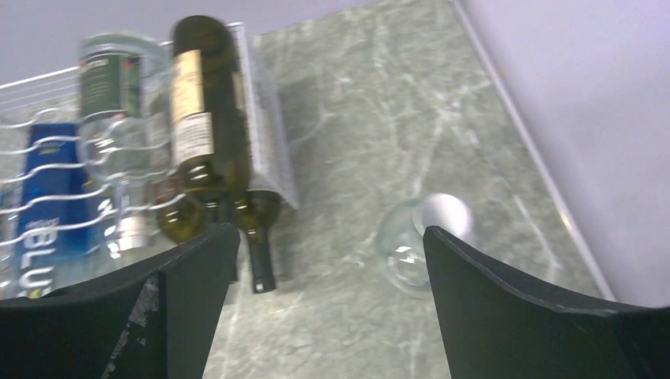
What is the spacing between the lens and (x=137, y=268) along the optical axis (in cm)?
9.3

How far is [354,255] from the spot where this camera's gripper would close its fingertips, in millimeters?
310

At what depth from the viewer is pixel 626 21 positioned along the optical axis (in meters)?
0.310

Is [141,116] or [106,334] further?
[141,116]

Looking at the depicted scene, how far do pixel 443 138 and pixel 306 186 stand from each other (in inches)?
8.16

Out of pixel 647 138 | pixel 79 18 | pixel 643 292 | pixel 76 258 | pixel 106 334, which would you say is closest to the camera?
pixel 106 334

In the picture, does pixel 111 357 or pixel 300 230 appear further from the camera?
pixel 300 230

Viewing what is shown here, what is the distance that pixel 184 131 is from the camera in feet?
1.090

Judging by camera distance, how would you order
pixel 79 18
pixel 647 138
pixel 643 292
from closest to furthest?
pixel 647 138 < pixel 643 292 < pixel 79 18

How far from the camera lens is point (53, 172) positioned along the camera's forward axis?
0.460m

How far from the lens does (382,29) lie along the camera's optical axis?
0.566 m

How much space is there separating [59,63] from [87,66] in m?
0.282

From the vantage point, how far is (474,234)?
1.446ft

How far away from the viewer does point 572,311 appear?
0.053 metres

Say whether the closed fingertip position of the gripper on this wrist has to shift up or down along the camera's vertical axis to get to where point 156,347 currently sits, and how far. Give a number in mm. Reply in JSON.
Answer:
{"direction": "down", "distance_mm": 22}

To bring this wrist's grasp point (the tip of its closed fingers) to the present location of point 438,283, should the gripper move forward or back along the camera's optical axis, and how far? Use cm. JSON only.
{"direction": "back", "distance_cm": 2.3}

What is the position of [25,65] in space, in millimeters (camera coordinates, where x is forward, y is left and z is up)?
(534, 497, 193)

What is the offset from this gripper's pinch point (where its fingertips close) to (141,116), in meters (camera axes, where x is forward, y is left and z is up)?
(0.198, 0.199, 0.092)

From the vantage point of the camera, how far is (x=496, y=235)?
17.23 inches

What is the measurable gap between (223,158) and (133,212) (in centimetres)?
11.1

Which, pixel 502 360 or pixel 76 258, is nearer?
pixel 502 360

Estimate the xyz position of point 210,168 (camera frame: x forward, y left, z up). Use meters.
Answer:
(0.325, 0.124, 0.019)

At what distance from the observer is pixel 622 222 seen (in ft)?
1.265

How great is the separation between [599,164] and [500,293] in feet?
1.363

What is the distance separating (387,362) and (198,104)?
35.5 cm

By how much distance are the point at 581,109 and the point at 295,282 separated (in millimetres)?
407

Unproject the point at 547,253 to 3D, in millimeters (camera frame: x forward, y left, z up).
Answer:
(423, -256, -82)
